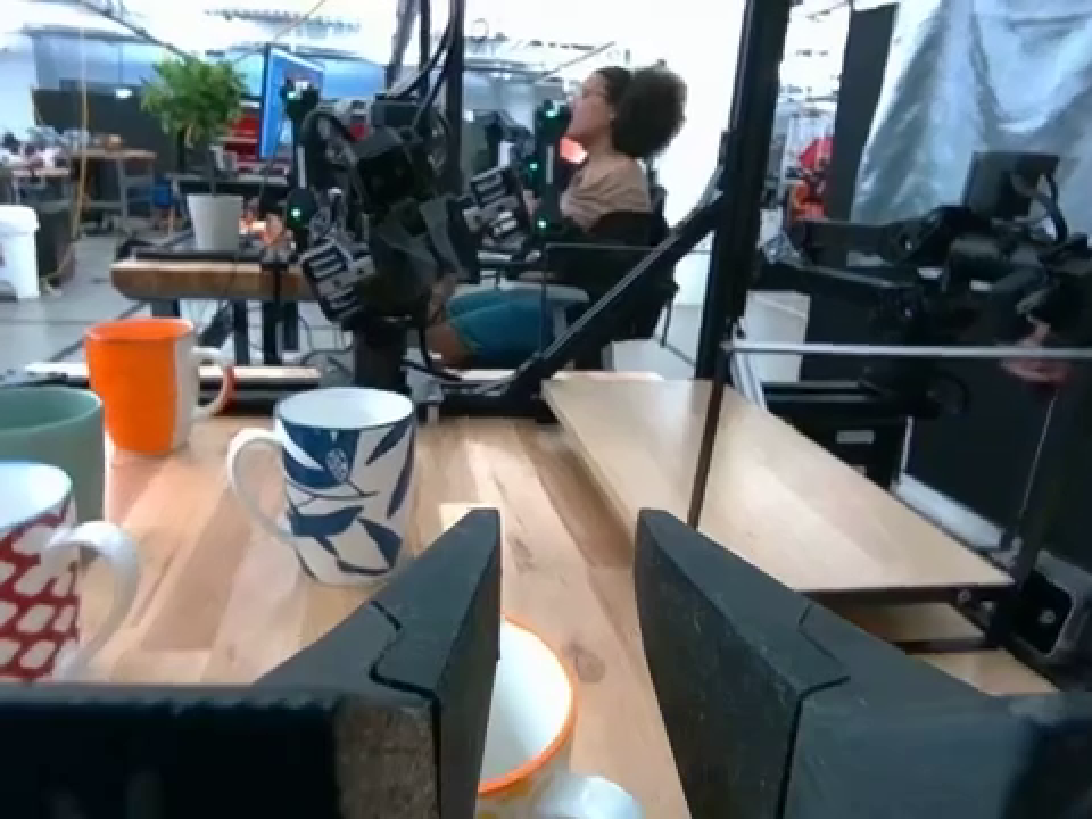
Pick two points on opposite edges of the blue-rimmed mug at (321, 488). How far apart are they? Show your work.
Actual size: about 11.8 cm
Edge pixels: (321, 390), (321, 581)
Size in pixels = 581 - 390 = 191 px
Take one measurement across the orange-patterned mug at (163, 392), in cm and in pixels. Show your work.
Actual size: about 11.7 cm
Edge pixels: (152, 319), (173, 449)
Size in pixels = sqrt((173 - 152)^2 + (449 - 319)^2) = 132 px
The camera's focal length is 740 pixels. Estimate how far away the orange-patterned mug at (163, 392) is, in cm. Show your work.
Depth = focal length * actual size / size in pixels = 740 * 11.7 / 132 = 65.6 cm
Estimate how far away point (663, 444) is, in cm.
59.8
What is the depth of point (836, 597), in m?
0.395
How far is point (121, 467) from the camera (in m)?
0.594
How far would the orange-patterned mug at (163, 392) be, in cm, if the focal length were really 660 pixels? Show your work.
Depth = focal length * actual size / size in pixels = 660 * 11.7 / 132 = 58.5 cm
